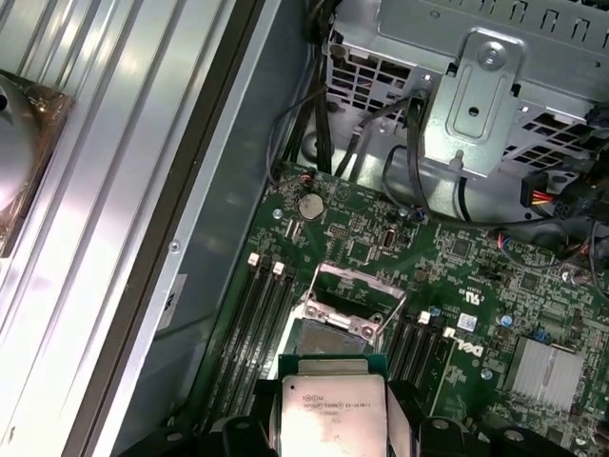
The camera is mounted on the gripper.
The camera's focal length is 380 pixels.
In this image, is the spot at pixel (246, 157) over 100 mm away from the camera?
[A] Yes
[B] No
[A] Yes
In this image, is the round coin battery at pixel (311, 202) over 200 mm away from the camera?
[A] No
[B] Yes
[B] Yes
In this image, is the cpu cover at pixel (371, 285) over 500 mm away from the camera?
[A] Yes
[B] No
[B] No
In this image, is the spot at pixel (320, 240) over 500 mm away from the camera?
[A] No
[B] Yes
[A] No
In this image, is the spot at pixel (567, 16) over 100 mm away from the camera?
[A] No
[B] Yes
[B] Yes
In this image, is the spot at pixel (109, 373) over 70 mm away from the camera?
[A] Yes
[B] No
[A] Yes
